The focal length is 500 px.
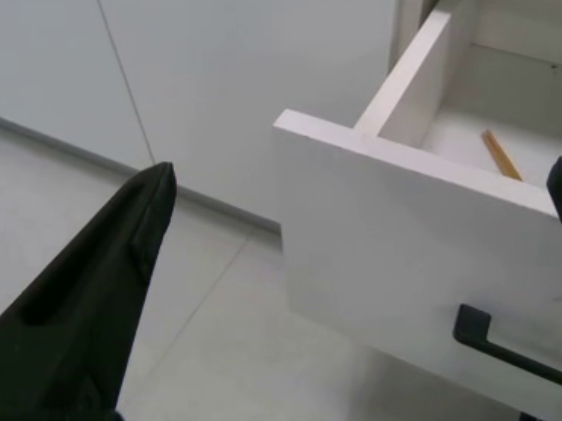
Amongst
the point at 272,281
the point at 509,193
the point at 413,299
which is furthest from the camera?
the point at 272,281

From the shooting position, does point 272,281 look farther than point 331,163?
Yes

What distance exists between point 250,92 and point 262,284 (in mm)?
340

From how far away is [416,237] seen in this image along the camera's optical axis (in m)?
0.29

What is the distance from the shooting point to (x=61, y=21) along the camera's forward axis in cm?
70.3

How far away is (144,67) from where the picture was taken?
0.68m

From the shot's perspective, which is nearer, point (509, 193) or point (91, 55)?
point (509, 193)

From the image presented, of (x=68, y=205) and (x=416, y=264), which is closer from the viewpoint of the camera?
(x=416, y=264)

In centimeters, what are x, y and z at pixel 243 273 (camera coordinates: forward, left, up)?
(84.5, 5.8, -10.6)

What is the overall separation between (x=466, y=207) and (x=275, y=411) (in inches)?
21.30

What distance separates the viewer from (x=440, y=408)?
26.97 inches

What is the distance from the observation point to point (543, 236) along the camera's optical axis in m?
0.24

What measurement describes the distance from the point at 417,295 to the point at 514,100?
0.34 meters

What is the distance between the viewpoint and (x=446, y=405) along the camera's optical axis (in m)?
0.69

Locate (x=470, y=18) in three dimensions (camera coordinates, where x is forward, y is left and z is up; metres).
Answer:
(0.551, -0.219, 0.220)

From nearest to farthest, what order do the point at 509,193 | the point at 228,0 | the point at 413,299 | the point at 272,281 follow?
the point at 509,193 → the point at 413,299 → the point at 228,0 → the point at 272,281

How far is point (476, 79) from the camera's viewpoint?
1.941 feet

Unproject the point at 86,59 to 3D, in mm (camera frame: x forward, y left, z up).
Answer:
(732, 269, 213)

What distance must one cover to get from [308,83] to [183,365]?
459 millimetres

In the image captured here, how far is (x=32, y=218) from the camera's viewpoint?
0.95m

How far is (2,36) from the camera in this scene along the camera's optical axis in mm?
794

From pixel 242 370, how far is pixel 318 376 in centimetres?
11.2

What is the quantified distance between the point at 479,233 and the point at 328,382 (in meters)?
0.52
